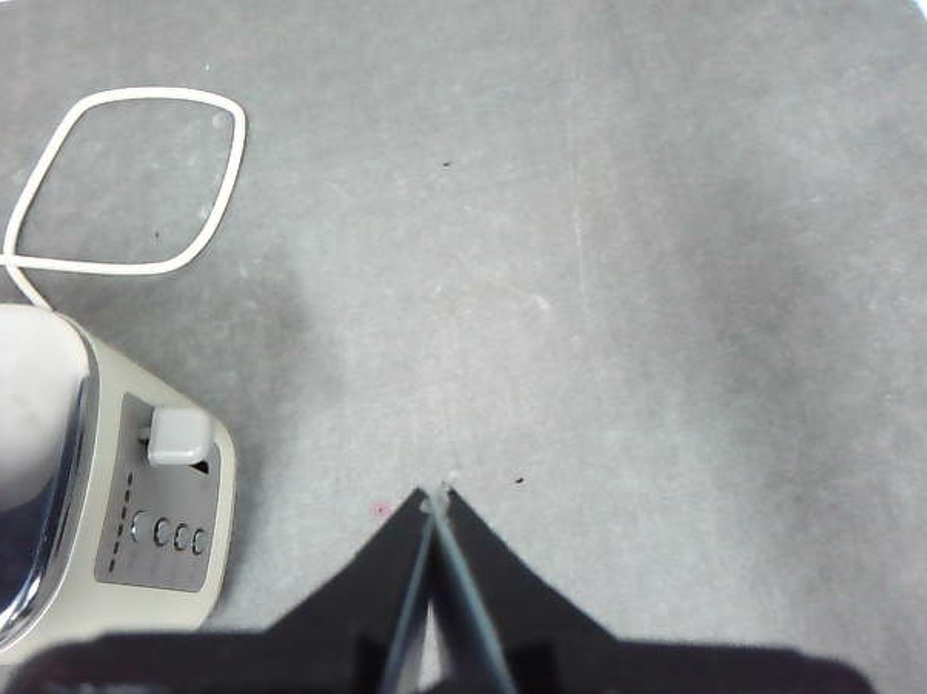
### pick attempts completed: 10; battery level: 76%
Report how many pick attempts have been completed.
10 pick attempts

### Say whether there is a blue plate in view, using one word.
No

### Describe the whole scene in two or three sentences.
A mostly empty grey surface with a few small specks fills the view. At the left is part of a cream toaster with a shiny top, a lever and a row of round buttons, and its white cord loops on the surface behind it. The dark fingers of a gripper reach in from the bottom.

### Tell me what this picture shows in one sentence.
A cream-colored toaster with a white cord sits at the left of a grey surface, with a dark gripper at the bottom edge.

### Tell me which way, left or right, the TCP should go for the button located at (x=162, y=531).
left

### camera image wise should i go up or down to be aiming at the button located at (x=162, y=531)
down

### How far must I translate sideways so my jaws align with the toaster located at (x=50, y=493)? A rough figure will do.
16 cm to the left

